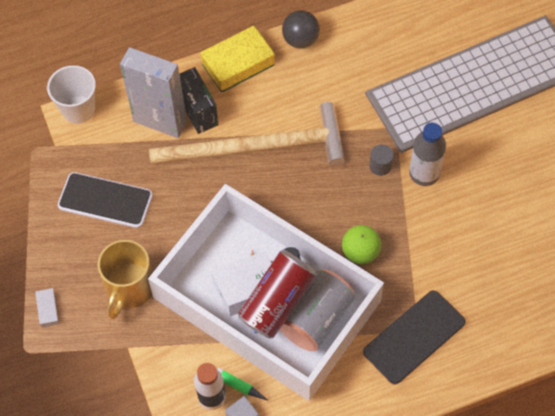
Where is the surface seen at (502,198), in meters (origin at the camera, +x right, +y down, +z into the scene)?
(0.370, -0.015, 2.058)

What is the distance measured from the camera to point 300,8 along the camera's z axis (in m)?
3.16

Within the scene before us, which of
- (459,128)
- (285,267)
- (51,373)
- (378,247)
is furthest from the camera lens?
(51,373)

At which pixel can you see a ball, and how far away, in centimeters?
[300,29], 214.1 centimeters

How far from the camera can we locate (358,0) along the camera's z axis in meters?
2.24

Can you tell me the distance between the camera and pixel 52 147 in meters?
2.11

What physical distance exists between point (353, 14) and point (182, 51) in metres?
0.95

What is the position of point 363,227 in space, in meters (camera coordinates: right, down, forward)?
(0.136, 0.031, 1.979)

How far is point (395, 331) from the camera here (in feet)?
6.39

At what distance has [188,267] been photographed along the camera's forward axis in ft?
6.58

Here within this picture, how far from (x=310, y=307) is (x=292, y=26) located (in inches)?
20.68

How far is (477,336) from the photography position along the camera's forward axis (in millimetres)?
1951

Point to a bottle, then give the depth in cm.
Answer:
(427, 155), 198.1 cm

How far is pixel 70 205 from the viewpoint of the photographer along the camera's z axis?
2054mm

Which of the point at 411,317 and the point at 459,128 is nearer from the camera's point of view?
the point at 411,317

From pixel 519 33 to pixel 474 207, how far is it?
1.140 ft

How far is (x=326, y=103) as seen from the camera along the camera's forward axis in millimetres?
2113

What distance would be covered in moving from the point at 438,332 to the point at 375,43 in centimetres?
54.9

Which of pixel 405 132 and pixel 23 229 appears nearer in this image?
pixel 405 132
